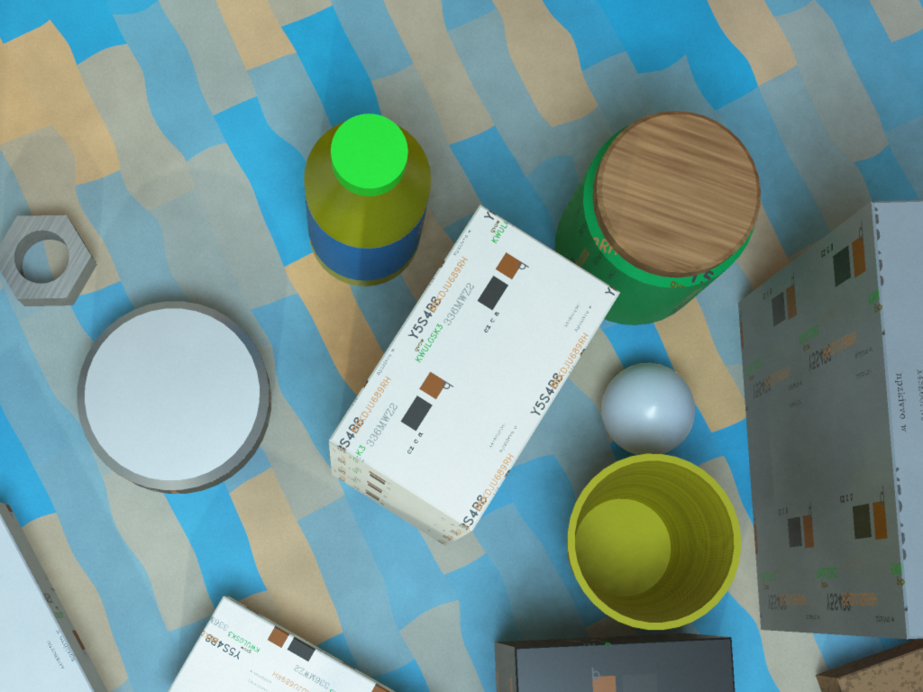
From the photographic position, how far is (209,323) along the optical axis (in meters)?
0.77

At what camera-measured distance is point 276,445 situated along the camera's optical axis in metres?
0.80

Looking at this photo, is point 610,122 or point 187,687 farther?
point 610,122

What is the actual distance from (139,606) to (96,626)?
2.1 cm

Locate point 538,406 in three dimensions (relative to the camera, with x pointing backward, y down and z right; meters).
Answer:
(-0.639, 0.022, 0.028)

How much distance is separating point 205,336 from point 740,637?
0.928ft

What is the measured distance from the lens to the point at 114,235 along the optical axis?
810mm

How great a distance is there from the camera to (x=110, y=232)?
81.0 centimetres

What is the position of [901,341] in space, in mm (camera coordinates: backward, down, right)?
(-609, -2, 155)

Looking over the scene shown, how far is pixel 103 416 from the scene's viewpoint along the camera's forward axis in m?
0.76

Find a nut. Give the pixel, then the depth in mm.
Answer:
(35, 233), 791 mm

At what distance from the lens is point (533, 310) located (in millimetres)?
644

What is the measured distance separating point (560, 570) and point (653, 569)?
0.04 meters

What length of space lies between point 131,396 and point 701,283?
0.837 feet

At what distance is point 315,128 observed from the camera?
82.4cm

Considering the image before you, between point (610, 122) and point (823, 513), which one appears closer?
point (823, 513)

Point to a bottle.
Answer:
[366,199]

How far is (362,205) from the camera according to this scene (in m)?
0.69

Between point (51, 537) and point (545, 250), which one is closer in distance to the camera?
point (545, 250)
